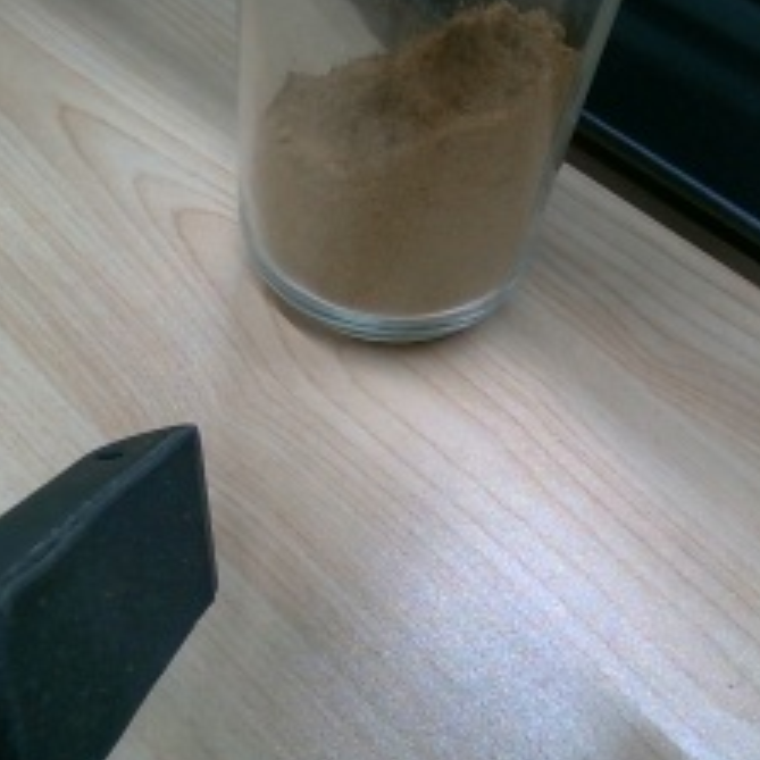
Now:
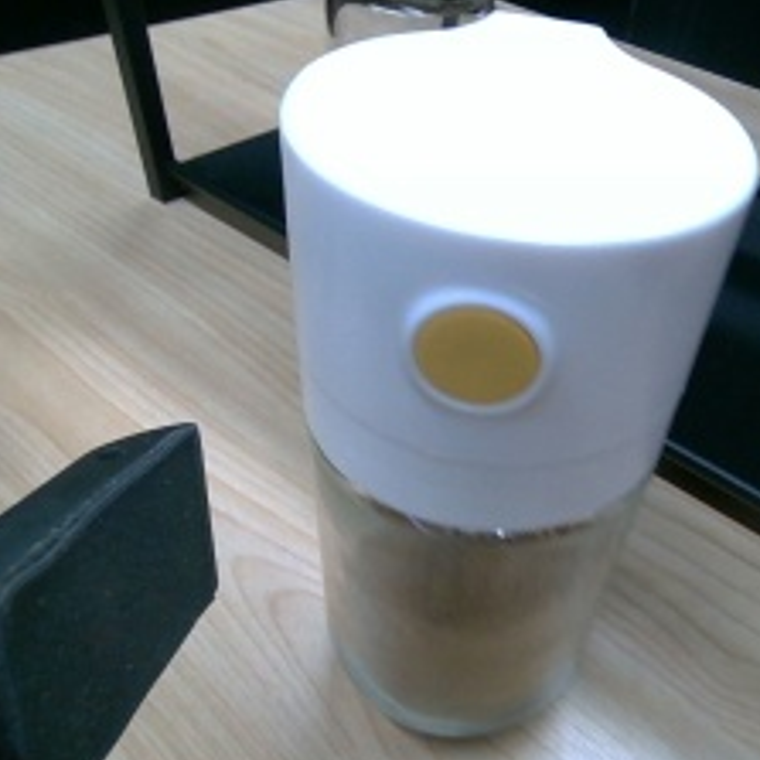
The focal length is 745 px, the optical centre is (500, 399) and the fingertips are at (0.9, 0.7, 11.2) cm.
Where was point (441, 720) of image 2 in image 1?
[355, 320]
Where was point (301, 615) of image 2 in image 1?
[209, 231]
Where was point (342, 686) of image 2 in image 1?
[246, 294]
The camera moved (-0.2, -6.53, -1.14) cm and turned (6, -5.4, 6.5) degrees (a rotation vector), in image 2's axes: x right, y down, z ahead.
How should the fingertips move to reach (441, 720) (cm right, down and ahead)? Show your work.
Match in image 1: (355, 320)
Lens distortion: small
With the camera's turn undone = (355, 320) rotated by (-6, 5.4, -6.5) degrees = (424, 411)
Shift in y = 411 - 720 = -309 px
Pixels from centre = 411 - 399 = 12 px
Depth = (focal length × move down - pixels from centre × move ahead) / shift = (745 × (-6.53) - 12 × (-1.14)) / (-309) = (-4864.85 - (-13.68)) / (-309) = -4851.17 / (-309) = 15.7 cm
Right of the camera = (x - centre x) × depth / focal length = (441 - 500) × 15.7 / 745 = -1.2 cm
Down from the camera = (y - centre y) × depth / focal length = (720 - 399) × 15.7 / 745 = 6.8 cm
Offset = (right, down, depth) - fingertips = (-1.2, 6.8, 15.7) - (0.9, 0.7, 11.2) = (-2.1, 6.1, 4.5) cm
Is that point where the fingertips would close? no
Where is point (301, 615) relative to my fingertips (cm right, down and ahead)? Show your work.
Match in image 1: (209, 231)
Lens distortion: small
With the camera's turn undone = (209, 231) rotated by (-6, 5.4, -6.5) degrees = (279, 344)
Shift in y = 344 - 615 = -271 px
Pixels from centre = 344 - 399 = -55 px
Depth = (focal length × move down - pixels from centre × move ahead) / shift = (745 × (-6.53) - (-55) × (-1.14)) / (-271) = (-4864.85 - 62.7) / (-271) = -4927.55 / (-271) = 18.2 cm
Right of the camera = (x - centre x) × depth / focal length = (301 - 500) × 18.2 / 745 = -4.9 cm
Down from the camera = (y - centre y) × depth / focal length = (615 - 399) × 18.2 / 745 = 5.3 cm
Offset = (right, down, depth) - fingertips = (-4.9, 5.3, 18.2) - (0.9, 0.7, 11.2) = (-5.8, 4.6, 7.0) cm
Is that point where the fingertips would close? no
